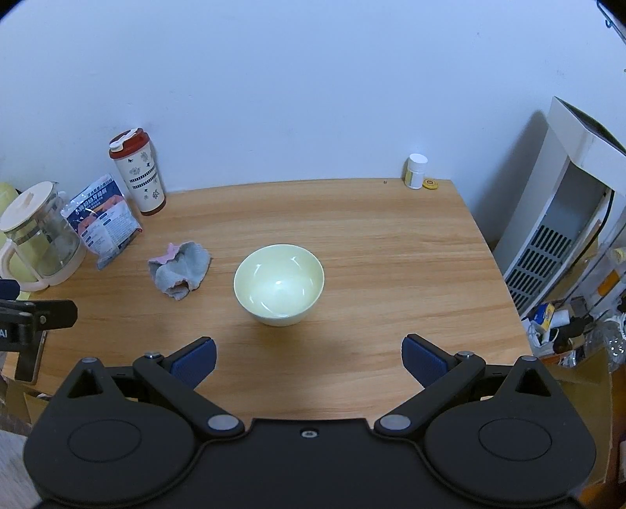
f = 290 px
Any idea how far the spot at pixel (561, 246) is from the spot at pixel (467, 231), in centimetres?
21.4
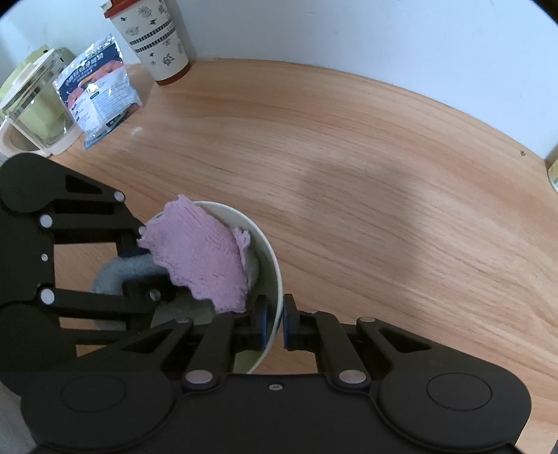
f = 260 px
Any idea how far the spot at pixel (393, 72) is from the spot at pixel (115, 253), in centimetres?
37.0
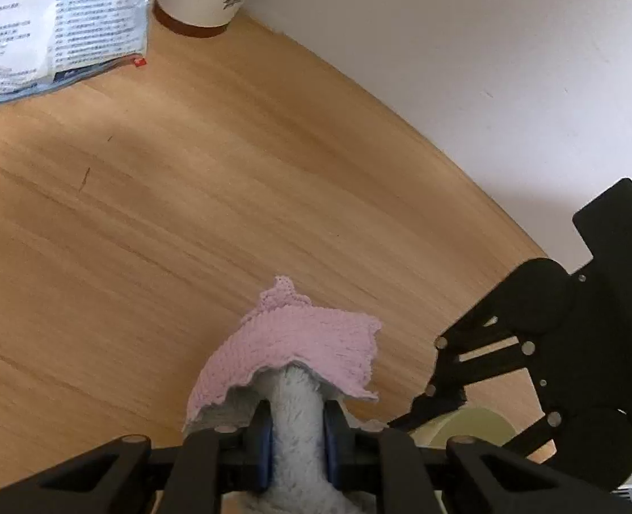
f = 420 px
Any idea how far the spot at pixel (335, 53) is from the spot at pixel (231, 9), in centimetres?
10.7
